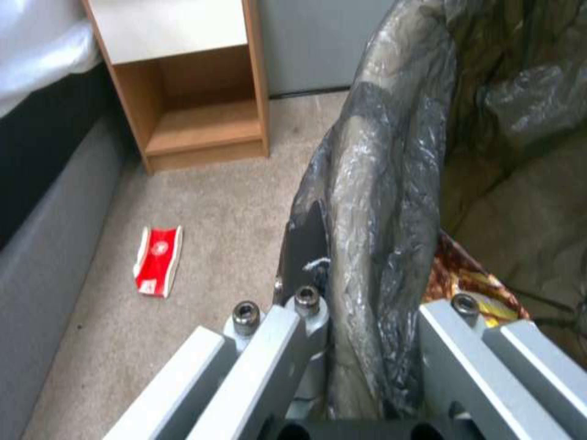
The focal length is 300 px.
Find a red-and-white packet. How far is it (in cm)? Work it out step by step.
Location: (159, 249)
Opposite edges: (137, 253), (177, 264)
Size in the image = √((177 − 137)² + (264 − 253)²) = 41 px
Physical size ≈ 10.6 cm
Depth = focal length × physical size ÷ size in the image = 300 × 10.6 ÷ 41 = 77.6 cm
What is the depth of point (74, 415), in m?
0.544
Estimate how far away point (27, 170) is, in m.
0.575
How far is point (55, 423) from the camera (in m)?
0.538
